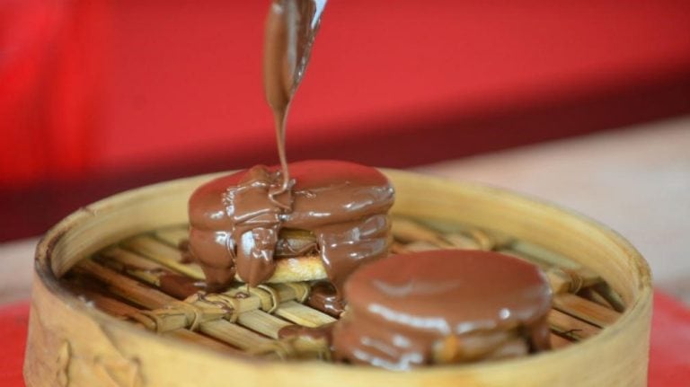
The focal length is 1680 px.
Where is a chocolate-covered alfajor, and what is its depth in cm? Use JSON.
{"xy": [442, 311], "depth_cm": 49.0}
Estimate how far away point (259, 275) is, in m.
0.575
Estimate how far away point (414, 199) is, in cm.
65.5
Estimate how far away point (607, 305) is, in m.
0.584
